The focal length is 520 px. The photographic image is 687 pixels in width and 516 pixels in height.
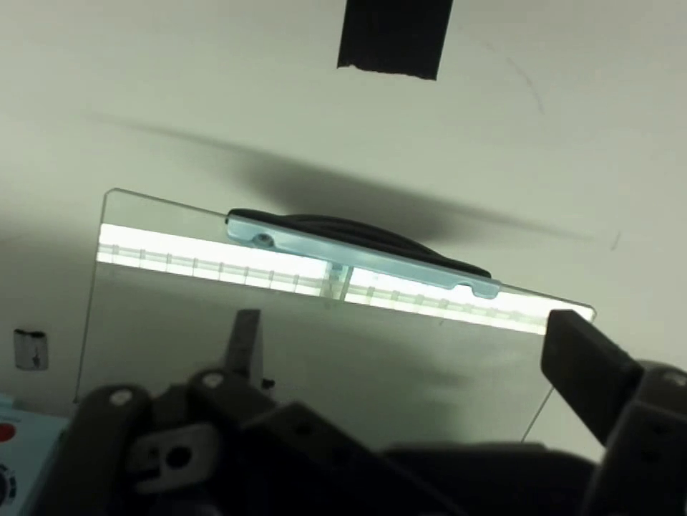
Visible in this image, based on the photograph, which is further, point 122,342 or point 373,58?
point 122,342

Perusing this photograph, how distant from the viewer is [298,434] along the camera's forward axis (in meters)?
0.090

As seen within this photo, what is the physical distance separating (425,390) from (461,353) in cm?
3.4

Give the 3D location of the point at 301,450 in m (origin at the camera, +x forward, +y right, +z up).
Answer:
(0.086, -0.007, -0.032)

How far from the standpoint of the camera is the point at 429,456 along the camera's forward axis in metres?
0.096

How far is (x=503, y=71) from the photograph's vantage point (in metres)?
0.269

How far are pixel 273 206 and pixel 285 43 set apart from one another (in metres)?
0.081

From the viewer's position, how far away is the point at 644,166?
30.1cm

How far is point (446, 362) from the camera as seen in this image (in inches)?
13.20

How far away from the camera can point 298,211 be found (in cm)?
28.1

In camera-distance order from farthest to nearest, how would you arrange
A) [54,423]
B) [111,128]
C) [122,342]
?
[122,342] > [54,423] > [111,128]

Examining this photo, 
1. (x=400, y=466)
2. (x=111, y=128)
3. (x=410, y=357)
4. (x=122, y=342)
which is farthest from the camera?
(x=410, y=357)

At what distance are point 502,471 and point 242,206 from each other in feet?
0.689

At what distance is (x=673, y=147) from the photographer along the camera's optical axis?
0.299m

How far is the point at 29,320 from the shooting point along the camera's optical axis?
0.285 metres

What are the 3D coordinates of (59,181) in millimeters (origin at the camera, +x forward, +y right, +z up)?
(256, -144, 39)

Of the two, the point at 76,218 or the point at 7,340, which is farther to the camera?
the point at 7,340

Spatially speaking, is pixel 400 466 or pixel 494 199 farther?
pixel 494 199

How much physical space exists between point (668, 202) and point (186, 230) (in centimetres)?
26.9

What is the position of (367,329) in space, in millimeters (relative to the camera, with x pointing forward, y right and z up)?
(317, 14, -43)

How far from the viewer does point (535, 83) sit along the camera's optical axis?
0.897 feet

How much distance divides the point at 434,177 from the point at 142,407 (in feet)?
0.709

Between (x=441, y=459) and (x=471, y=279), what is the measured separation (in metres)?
0.170
